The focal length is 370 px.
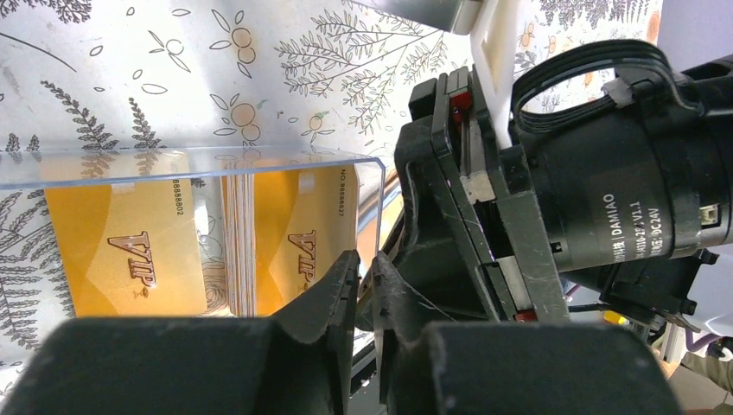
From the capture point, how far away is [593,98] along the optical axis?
0.430 meters

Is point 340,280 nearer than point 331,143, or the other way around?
point 340,280

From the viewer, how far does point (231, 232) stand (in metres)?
0.187

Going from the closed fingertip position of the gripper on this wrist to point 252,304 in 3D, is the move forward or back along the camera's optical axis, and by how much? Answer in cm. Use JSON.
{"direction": "forward", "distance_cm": 4.4}

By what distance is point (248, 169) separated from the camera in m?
0.153

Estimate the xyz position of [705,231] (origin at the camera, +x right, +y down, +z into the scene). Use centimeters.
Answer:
(9.7, 0.6, 10.5)

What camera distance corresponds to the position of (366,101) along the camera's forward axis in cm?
23.5

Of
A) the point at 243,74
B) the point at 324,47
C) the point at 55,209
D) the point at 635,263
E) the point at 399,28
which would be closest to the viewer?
the point at 55,209

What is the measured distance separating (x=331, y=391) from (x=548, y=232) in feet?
0.273

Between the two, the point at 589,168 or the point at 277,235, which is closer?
the point at 589,168

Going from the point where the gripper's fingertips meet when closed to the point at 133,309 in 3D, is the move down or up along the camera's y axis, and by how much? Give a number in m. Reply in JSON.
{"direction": "down", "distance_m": 0.026}

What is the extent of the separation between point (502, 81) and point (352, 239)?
12.1cm

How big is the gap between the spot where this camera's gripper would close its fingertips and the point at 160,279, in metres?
0.098

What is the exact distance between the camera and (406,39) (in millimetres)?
242

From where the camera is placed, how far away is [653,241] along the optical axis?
110 millimetres

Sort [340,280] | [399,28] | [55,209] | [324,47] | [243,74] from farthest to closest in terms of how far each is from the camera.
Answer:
[399,28] > [324,47] > [243,74] > [55,209] > [340,280]

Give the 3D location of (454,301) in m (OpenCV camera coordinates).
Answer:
(0.035, 0.036, 0.151)

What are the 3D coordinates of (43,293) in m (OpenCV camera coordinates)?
(-0.139, 0.035, 0.157)

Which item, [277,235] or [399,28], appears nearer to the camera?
[277,235]

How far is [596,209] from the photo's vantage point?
11.1 cm

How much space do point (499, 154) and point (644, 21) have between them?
53.4 centimetres

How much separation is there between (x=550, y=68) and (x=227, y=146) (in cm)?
15.1

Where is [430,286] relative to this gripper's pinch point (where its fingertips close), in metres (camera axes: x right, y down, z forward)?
(0.027, 0.012, 0.001)

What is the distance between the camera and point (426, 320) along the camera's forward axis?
0.080 m

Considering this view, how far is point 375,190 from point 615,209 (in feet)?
0.534

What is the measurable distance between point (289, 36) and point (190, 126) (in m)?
0.069

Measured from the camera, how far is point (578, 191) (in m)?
0.111
